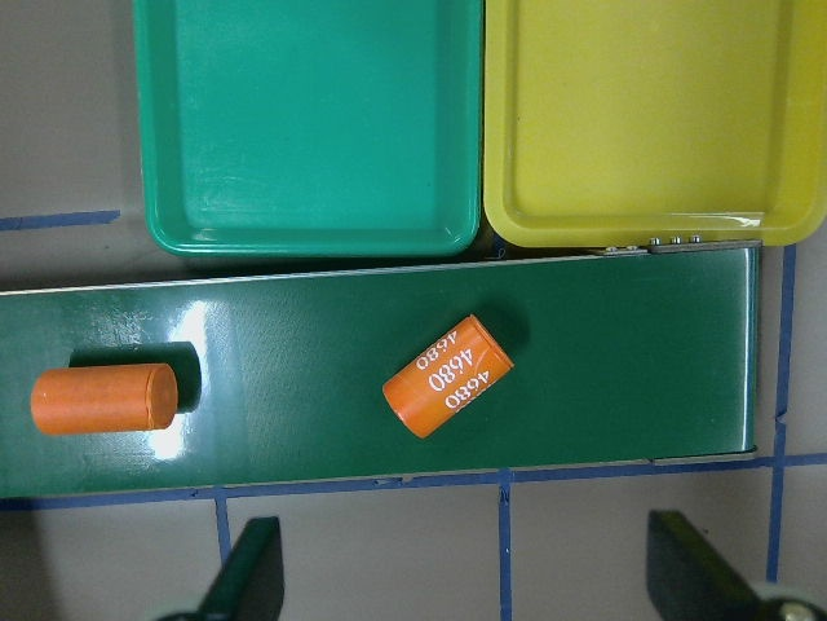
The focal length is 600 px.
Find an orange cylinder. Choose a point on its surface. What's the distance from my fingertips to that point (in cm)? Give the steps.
Where the fingertips would meet: at (460, 527), depth: about 16.0 cm
Orange cylinder: at (467, 361), depth: about 39.9 cm
Ahead = object depth - fingertip depth = 39.9 - 16.0 = 23.9 cm
Right of the fingertips: about 2.2 cm
Down from the fingertips: about -2.4 cm
Total distance = sqrt(ahead^2 + right^2 + down^2) = sqrt(23.9^2 + 2.2^2 + (-2.4)^2) = 24.1 cm
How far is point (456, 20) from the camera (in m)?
0.443
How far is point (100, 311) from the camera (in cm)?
42.2
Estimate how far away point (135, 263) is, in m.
0.482
